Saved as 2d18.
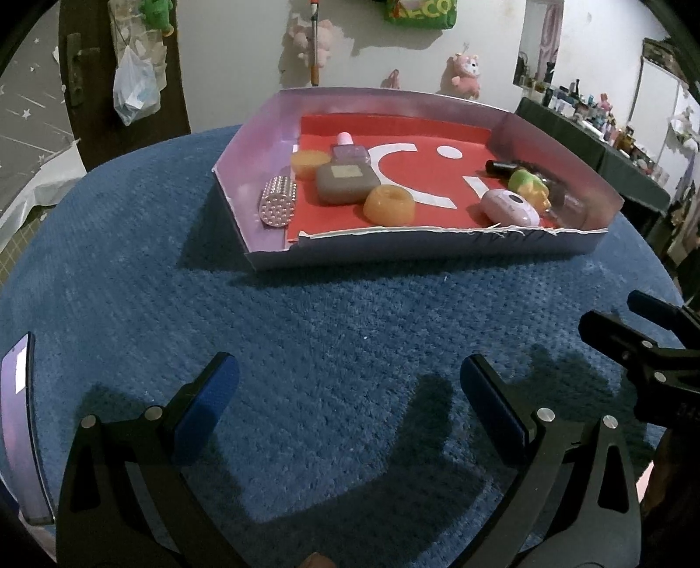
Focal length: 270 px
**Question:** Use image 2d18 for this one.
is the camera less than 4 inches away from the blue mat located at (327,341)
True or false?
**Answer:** False

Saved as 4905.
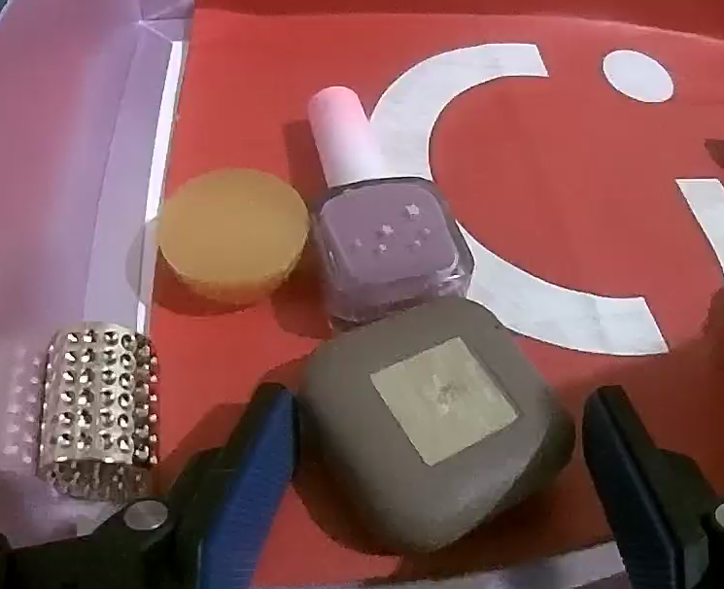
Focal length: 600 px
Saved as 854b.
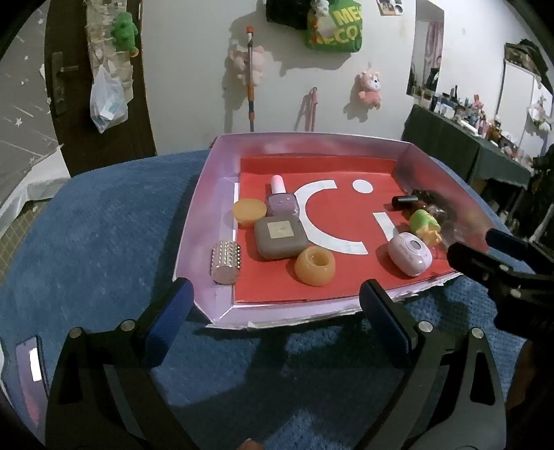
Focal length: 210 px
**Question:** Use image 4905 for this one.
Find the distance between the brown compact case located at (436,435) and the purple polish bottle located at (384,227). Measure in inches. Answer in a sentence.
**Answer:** It's about 2.1 inches.

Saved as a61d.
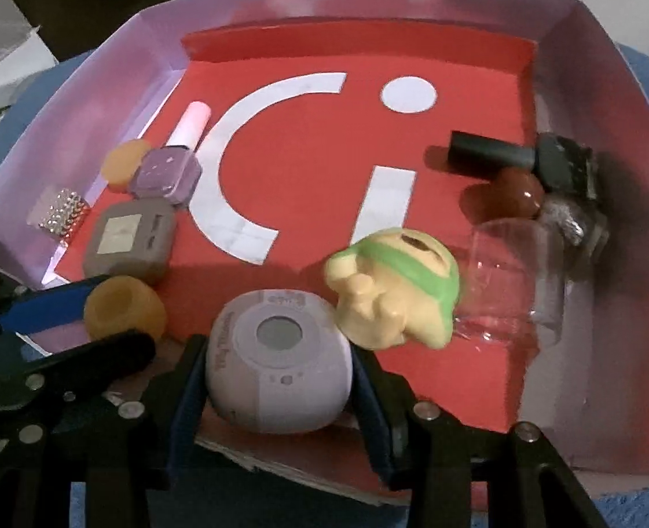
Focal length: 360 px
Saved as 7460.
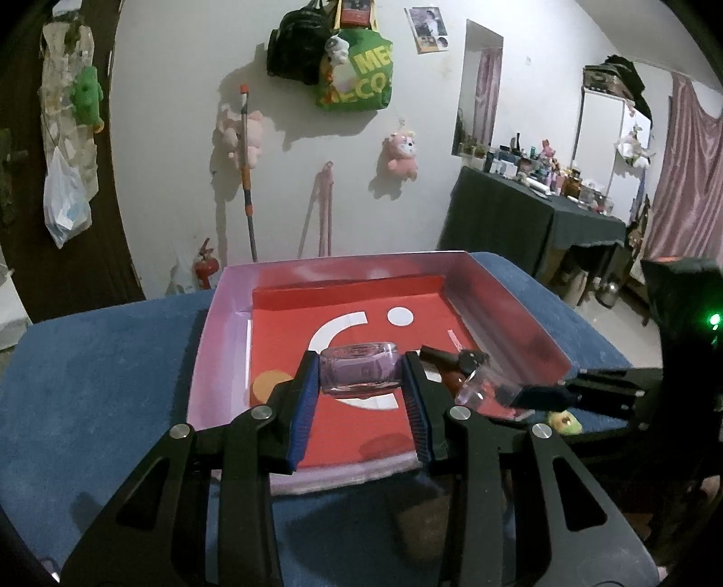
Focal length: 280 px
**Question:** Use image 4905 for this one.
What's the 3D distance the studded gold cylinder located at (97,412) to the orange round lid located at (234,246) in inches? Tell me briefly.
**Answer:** Estimated: 2.1 inches.

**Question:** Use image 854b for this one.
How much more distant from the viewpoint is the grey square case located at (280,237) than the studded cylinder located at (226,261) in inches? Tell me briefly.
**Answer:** Approximately 1.3 inches.

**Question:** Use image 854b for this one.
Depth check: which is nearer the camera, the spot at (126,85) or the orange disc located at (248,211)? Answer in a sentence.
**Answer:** The orange disc located at (248,211) is closest.

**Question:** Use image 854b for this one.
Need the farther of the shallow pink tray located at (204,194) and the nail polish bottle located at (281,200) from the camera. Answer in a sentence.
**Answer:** That's the nail polish bottle.

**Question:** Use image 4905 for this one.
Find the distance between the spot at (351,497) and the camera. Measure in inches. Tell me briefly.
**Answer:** Estimated at 4.4 inches.

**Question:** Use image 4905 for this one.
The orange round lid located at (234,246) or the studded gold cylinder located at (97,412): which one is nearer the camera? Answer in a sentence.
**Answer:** The closer one is the studded gold cylinder.

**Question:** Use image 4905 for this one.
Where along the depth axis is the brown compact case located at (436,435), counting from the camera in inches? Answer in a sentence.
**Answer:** It's roughly 4.4 inches from the lens.

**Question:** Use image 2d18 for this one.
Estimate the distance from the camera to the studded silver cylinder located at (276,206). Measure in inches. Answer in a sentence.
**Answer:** It's roughly 6.5 inches from the lens.

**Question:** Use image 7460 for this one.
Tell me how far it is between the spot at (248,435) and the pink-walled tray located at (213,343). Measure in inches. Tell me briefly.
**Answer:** About 7.2 inches, straight-line.

